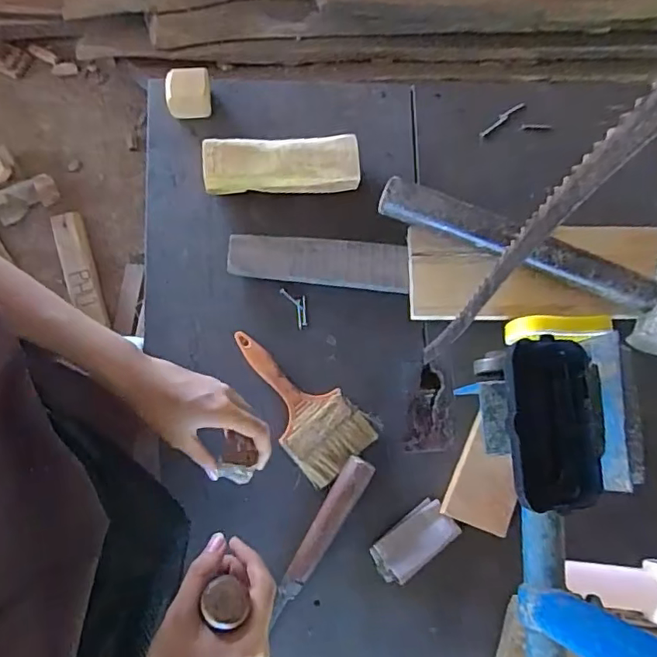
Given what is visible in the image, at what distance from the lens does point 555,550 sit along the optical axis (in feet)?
1.19

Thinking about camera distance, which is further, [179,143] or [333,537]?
[179,143]

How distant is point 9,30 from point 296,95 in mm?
1199

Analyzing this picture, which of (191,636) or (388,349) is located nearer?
(191,636)

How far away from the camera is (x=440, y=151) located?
73.0 cm

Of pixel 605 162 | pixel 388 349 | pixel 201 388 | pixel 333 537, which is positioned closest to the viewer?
pixel 605 162

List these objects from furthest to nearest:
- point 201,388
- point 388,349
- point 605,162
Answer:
point 388,349, point 201,388, point 605,162

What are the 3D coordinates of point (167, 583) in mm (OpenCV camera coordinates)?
(-122, 194, 383)

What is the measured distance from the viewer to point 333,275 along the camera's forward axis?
2.052 ft

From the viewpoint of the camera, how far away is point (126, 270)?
1335 millimetres

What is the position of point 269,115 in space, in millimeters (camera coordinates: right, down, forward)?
(-72, -249, 659)

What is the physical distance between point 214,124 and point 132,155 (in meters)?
0.90

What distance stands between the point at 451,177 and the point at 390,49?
0.81 metres

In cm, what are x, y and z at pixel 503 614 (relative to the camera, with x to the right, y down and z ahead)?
(19.1, 31.6, 57.7)

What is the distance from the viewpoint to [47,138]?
1410mm

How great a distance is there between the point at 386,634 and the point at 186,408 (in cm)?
34.6

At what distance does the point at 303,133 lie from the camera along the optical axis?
648 millimetres

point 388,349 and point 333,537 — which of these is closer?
point 333,537

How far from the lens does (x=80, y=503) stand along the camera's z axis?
12.84 inches

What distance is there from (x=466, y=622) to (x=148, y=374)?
0.43 m

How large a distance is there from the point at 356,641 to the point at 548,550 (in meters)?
0.29

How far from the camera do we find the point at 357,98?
2.232 feet

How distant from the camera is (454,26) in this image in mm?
1393
